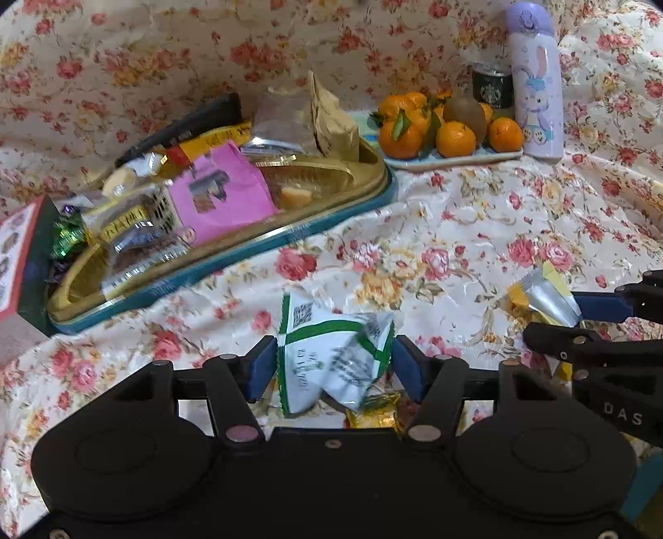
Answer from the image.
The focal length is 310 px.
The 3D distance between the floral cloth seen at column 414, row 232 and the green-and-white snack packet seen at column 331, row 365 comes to 12.2 centimetres.
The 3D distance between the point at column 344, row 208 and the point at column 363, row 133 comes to 14.5 centimetres.
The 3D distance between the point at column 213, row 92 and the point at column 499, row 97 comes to 32.9 centimetres.
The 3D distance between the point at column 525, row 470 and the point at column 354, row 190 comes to 19.5 centimetres.
